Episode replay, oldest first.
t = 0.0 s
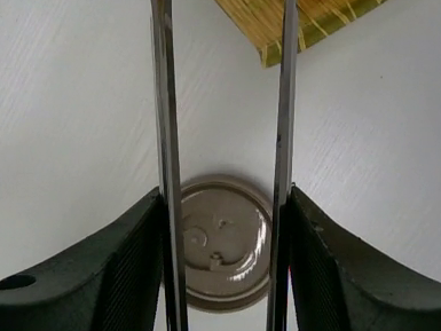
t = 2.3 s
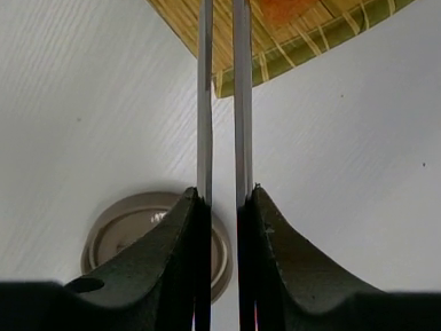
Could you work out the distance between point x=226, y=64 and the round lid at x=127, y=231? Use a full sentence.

The distance of point x=226, y=64 from the round lid at x=127, y=231 is about 153 mm.

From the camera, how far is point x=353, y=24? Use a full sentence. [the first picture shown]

Measured from the camera, point x=353, y=24 is 333 mm away.

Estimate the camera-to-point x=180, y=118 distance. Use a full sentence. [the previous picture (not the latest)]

The depth of point x=180, y=118 is 372 mm.

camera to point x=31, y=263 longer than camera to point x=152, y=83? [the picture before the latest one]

yes

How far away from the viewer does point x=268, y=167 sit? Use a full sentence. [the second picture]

Looking through the camera, point x=268, y=167 is about 339 mm away.

